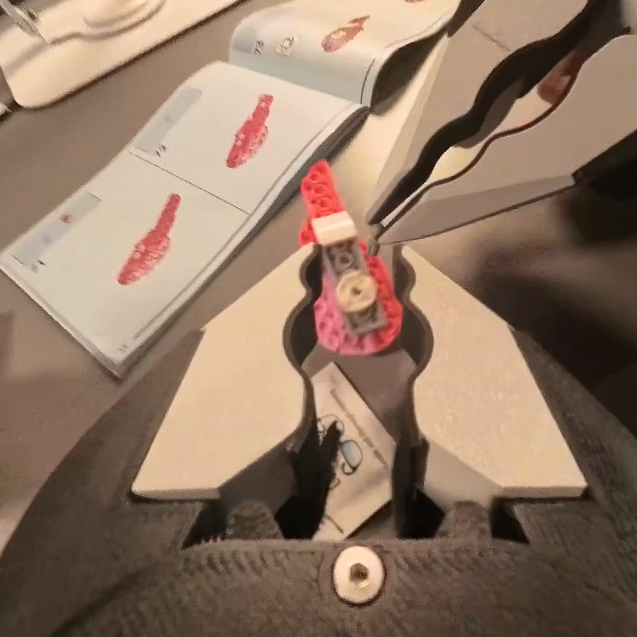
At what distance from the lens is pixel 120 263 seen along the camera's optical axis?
233 millimetres

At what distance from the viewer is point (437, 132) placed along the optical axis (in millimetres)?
126

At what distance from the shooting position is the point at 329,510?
15.1 cm

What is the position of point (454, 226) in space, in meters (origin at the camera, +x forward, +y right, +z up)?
(0.134, 0.046, 0.032)

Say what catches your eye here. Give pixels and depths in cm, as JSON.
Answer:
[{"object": "white tile", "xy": [337, 224], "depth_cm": 13.6}, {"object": "round tan stud", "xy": [353, 291], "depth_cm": 13.8}, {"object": "open instruction booklet", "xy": [168, 203], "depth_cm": 24.4}]

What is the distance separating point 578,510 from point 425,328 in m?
0.047

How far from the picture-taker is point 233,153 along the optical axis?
0.797 ft

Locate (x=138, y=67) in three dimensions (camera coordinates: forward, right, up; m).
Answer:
(0.331, -0.138, 0.199)

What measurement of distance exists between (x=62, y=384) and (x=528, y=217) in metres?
0.228

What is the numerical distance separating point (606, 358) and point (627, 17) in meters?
0.114

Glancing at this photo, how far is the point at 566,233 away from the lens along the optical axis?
17.2 cm

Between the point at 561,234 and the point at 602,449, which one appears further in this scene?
the point at 561,234

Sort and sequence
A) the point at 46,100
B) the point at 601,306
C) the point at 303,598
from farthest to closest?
1. the point at 46,100
2. the point at 601,306
3. the point at 303,598

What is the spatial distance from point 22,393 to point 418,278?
19.7 centimetres

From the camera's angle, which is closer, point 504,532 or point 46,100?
point 504,532

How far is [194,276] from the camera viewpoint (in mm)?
216

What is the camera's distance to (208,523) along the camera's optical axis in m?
0.066

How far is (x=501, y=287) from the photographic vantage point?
6.68 inches
